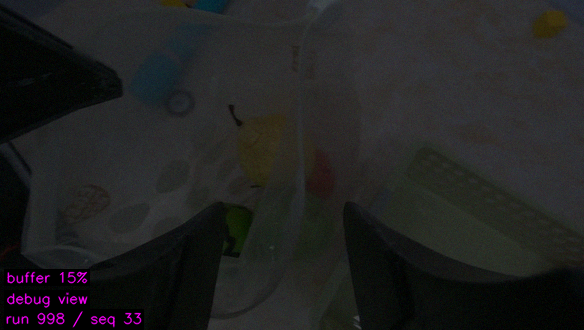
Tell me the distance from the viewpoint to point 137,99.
40.1 cm

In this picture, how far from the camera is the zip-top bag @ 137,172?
37.4 cm

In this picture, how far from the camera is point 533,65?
41.4 cm

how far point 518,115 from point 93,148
56.1 cm

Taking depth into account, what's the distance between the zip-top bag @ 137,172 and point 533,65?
55.7 cm

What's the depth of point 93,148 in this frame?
38.3 cm

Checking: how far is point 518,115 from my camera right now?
39.2 cm

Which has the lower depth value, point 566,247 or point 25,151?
Point 566,247

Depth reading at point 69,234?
35.3 cm

